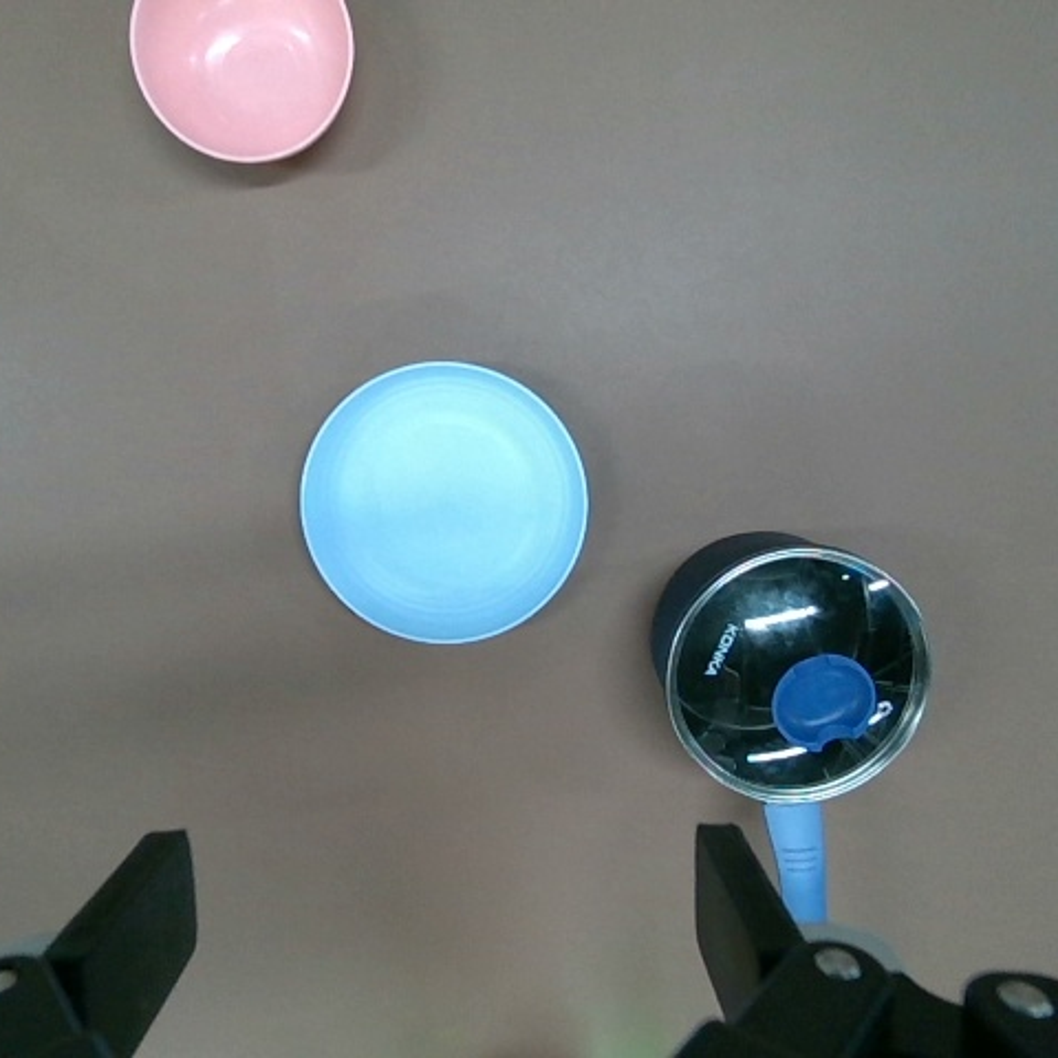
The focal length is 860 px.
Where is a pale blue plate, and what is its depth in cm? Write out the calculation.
Location: (446, 503)
Endpoints: (300, 503), (589, 503)
Size in the image = 589 - 300 = 289 px
Physical size ~ 20.2 cm
Depth = focal length * physical size / size in the image = 860 * 20.2 / 289 = 60.1 cm
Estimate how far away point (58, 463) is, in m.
0.613
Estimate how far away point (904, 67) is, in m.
0.568
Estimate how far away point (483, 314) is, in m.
0.598
